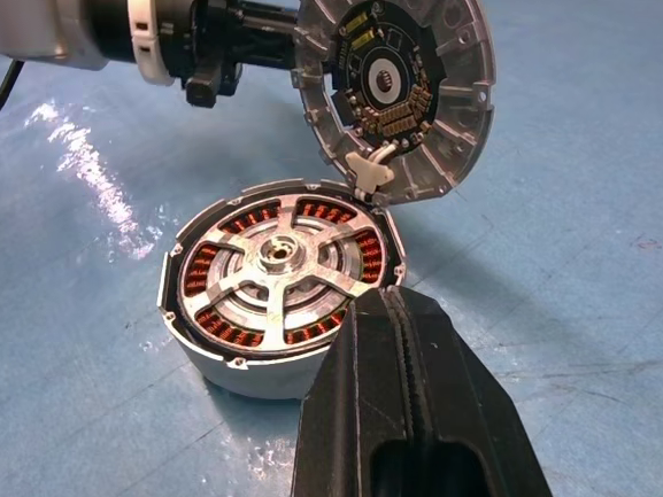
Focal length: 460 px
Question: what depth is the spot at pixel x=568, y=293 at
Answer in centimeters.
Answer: 19.1 centimeters.

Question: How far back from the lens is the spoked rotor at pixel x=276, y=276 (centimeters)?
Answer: 17.5 centimeters.

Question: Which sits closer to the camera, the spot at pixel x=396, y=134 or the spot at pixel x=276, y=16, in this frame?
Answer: The spot at pixel x=396, y=134.

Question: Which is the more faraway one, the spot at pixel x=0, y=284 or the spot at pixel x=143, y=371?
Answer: The spot at pixel x=0, y=284.

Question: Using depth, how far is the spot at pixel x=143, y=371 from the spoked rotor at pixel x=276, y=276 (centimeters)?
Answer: 7.1 centimeters.

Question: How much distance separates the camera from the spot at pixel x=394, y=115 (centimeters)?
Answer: 17.1 centimeters.

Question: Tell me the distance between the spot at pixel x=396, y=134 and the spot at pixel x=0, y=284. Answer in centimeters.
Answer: 21.4 centimeters.

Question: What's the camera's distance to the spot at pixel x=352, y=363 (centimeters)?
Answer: 7.3 centimeters.

